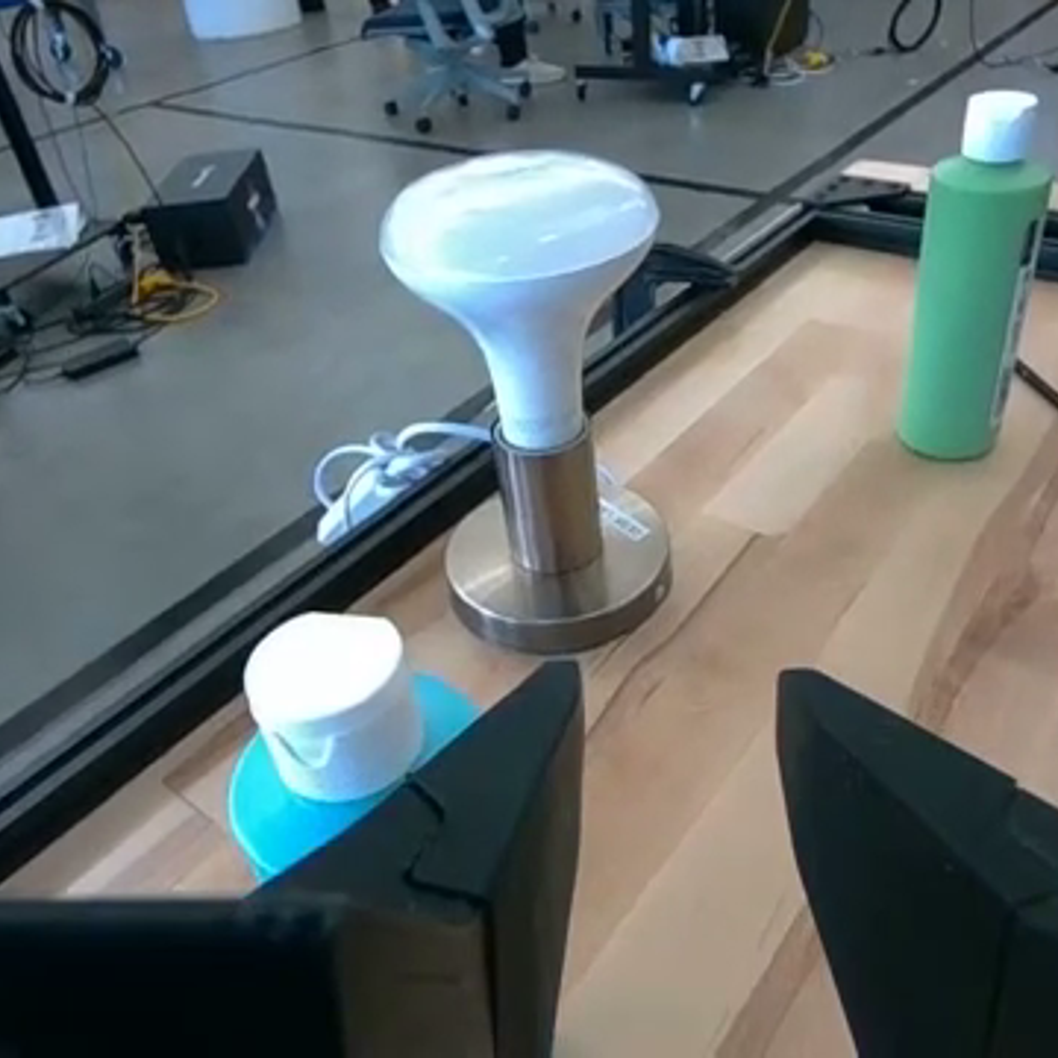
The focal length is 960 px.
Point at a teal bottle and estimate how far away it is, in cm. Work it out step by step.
Pixel: (985, 201)
Endpoints: (933, 458), (1010, 93)
Span in the image = √((1010 − 933)² + (458 − 93)²) = 373 px
Actual span ≈ 16.4 cm
Distance = focal length × actual span ÷ span in the image = 960 × 16.4 ÷ 373 = 42.2 cm
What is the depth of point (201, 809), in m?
0.339
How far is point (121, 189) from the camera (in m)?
3.150
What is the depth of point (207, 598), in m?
1.726
